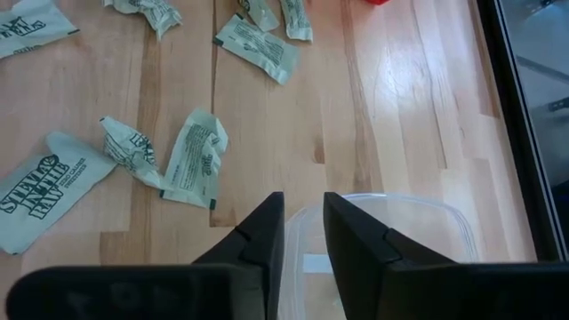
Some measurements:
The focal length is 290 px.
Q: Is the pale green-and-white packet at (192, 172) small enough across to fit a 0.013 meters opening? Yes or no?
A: no
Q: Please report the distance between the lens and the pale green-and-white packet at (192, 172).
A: 0.173 meters
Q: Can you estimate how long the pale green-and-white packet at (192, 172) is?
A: 0.057 meters
